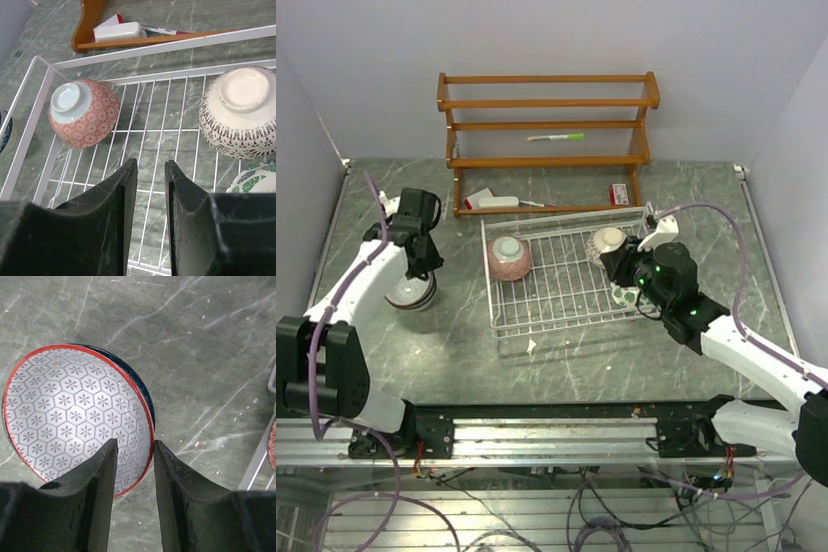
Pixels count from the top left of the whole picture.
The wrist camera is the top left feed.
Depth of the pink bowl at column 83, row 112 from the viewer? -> 327 mm
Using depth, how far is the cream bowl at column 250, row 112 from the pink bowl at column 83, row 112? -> 219 mm
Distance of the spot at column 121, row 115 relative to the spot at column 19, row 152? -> 170 mm
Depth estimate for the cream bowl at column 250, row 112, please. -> 211 mm
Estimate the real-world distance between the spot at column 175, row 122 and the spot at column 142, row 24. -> 234 mm
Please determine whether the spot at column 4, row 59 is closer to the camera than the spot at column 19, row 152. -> No
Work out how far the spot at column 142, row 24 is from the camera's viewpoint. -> 457 mm
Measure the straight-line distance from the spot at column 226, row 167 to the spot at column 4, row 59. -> 737 mm
